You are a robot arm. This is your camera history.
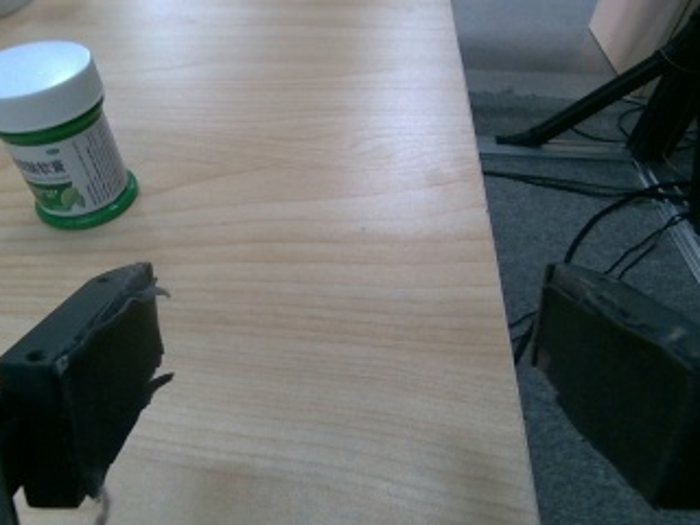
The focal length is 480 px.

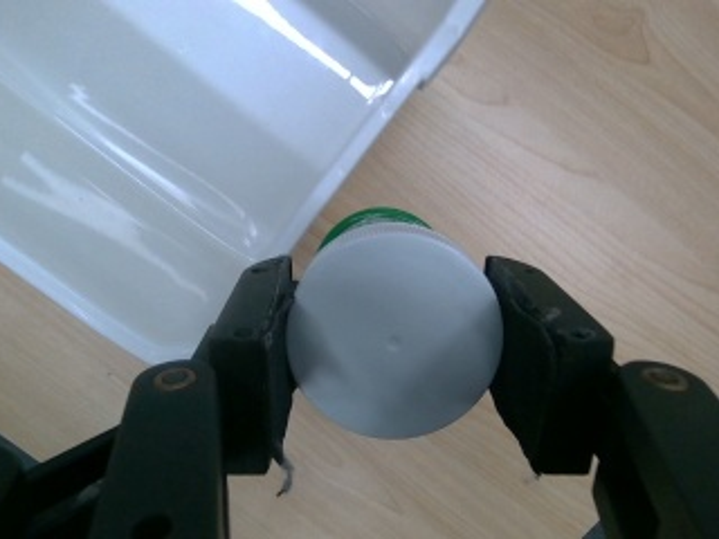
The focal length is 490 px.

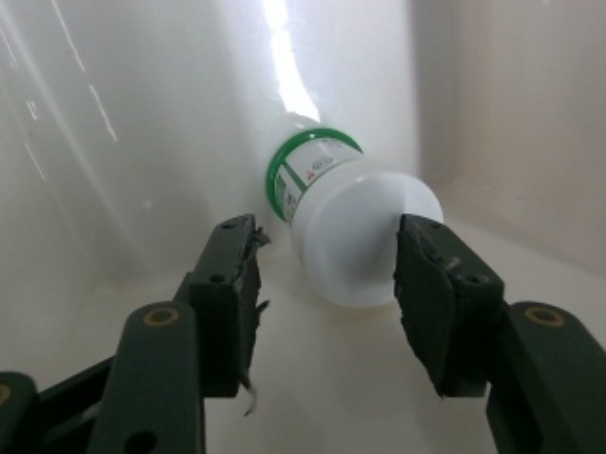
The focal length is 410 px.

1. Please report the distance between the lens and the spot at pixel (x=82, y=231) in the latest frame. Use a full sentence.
The depth of the spot at pixel (x=82, y=231) in the latest frame is 6 inches.
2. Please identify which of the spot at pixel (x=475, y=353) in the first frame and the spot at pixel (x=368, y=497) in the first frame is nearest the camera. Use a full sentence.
Between the spot at pixel (x=368, y=497) in the first frame and the spot at pixel (x=475, y=353) in the first frame, the nearer to the camera turns out to be the spot at pixel (x=368, y=497) in the first frame.
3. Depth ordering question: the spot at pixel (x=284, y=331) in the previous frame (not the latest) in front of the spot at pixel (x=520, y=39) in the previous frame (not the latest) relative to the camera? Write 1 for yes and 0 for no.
1
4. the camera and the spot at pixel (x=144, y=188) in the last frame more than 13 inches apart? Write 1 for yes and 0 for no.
0
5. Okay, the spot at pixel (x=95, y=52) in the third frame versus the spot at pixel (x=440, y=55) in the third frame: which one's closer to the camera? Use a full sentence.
From the camera's viewpoint, the closer of the spot at pixel (x=95, y=52) in the third frame and the spot at pixel (x=440, y=55) in the third frame is the spot at pixel (x=95, y=52) in the third frame.
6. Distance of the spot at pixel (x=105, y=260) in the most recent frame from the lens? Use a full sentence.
The estimated depth of the spot at pixel (x=105, y=260) in the most recent frame from the camera is 6 inches.
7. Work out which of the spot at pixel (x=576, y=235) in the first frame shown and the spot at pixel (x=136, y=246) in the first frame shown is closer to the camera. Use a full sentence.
Comparing how far the spot at pixel (x=576, y=235) in the first frame shown and the spot at pixel (x=136, y=246) in the first frame shown are from the camera, the nearer is the spot at pixel (x=136, y=246) in the first frame shown.
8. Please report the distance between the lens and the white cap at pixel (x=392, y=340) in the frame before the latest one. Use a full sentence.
The camera sees the white cap at pixel (x=392, y=340) in the frame before the latest one at a depth of 4 inches.
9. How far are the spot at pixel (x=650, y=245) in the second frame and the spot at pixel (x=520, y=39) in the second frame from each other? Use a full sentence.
The direct distance between the spot at pixel (x=650, y=245) in the second frame and the spot at pixel (x=520, y=39) in the second frame works out to 5 inches.
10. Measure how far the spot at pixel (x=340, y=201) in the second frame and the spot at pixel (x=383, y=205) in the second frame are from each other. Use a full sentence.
In the real scene, the spot at pixel (x=340, y=201) in the second frame and the spot at pixel (x=383, y=205) in the second frame are separated by 1 inch, point to point.
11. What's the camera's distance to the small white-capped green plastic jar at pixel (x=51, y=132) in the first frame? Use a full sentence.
The small white-capped green plastic jar at pixel (x=51, y=132) in the first frame lies at roughly 6 inches from the camera.
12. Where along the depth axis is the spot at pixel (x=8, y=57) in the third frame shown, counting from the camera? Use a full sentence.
The range from the camera to the spot at pixel (x=8, y=57) in the third frame shown is 5 inches.
